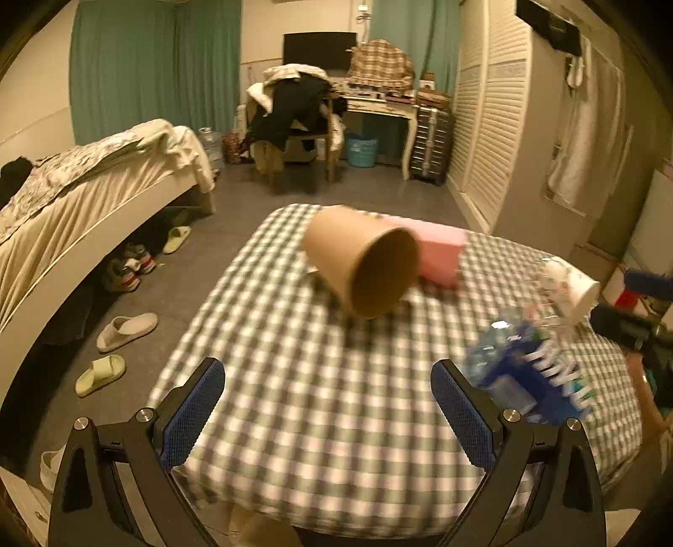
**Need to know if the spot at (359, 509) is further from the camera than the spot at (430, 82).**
no

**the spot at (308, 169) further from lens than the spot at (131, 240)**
yes

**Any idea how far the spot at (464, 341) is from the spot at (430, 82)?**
2654 mm

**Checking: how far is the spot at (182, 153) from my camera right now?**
1052 mm

